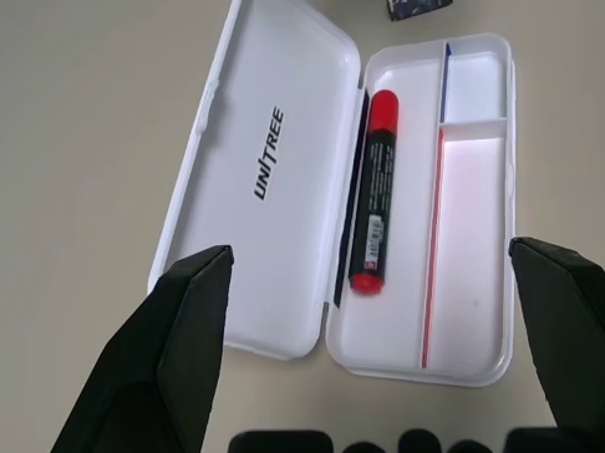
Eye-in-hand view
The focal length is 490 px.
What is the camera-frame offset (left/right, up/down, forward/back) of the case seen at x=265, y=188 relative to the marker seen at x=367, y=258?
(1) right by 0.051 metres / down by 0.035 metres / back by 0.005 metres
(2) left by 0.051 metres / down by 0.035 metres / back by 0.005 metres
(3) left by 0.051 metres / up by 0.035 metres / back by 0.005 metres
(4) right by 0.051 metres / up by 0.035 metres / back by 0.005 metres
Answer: (3) left by 0.051 metres / up by 0.035 metres / back by 0.005 metres
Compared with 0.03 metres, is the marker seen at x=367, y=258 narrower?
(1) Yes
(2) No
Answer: (1) Yes
